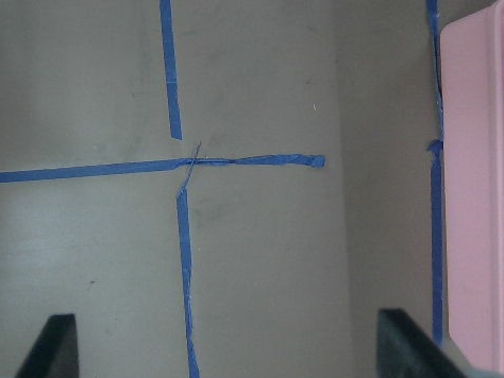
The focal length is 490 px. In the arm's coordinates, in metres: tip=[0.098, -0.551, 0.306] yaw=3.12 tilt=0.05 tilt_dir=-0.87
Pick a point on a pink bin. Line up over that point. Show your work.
Pink bin: pixel (484, 44)
Where the gripper would land: (212, 188)
Gap right in the image ≈ 0.201 m
Gap up in the image ≈ 0.118 m
Image right, in the arm's axes = (cos(yaw), sin(yaw)) = (cos(3.12), sin(3.12)) = (-1.000, 0.022)
Image up, in the arm's axes = (-sin(yaw), cos(yaw)) = (-0.022, -1.000)
Move = gap right × image right + gap up × image up = 0.201 × (-1.000, 0.022) + 0.118 × (-0.022, -1.000) = (-0.204, -0.114) m
New position = tip + move = (0.098, -0.551) + (-0.204, -0.114) = (-0.106, -0.665) m
Length of the move = √((-0.204)² + (-0.114)²) = 0.234 m
Lined up before moving (within 0.02 m)? 0.234 ≥ 0.02, so no
